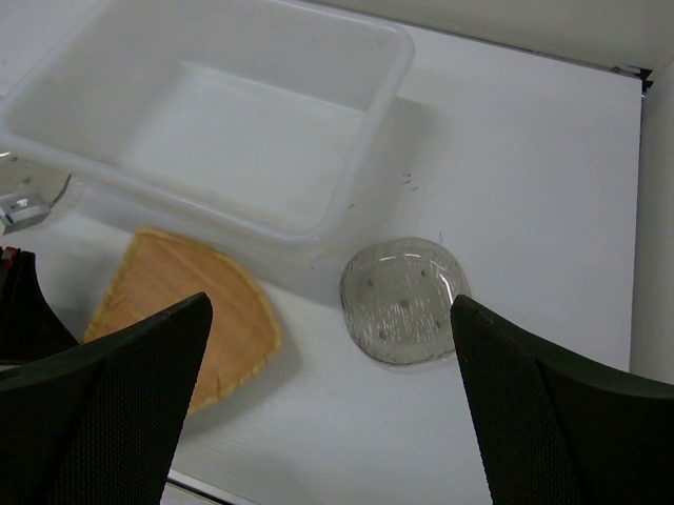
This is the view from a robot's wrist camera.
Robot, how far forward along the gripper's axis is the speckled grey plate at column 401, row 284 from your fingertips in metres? About 0.198 m.
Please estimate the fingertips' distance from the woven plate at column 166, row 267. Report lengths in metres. About 0.380 m.
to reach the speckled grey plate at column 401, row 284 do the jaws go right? Yes.
